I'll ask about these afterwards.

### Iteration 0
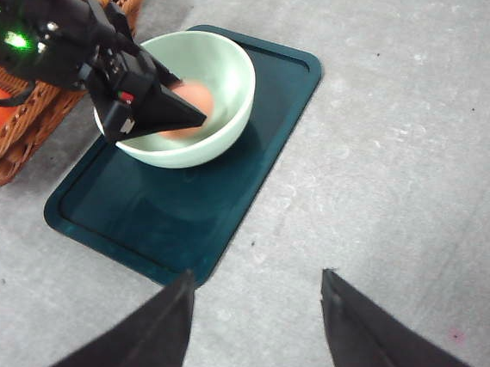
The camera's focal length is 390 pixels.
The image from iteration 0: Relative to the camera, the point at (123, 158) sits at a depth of 36.8 centimetres.

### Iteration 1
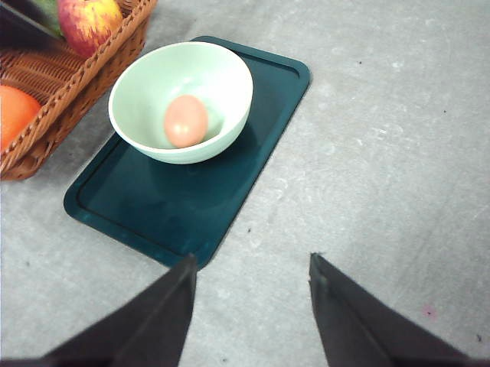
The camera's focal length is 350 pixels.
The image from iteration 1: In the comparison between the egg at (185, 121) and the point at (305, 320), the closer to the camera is the point at (305, 320).
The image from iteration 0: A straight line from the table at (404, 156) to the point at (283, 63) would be 15.6 centimetres long.
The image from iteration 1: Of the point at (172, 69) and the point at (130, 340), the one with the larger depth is the point at (172, 69).
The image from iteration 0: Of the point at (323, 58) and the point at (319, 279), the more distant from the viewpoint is the point at (323, 58).
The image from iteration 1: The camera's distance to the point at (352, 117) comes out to 36.6 centimetres.
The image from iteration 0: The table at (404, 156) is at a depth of 33.8 centimetres.
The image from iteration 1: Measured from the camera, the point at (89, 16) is 36.9 centimetres away.
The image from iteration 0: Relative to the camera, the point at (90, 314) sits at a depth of 30.2 centimetres.
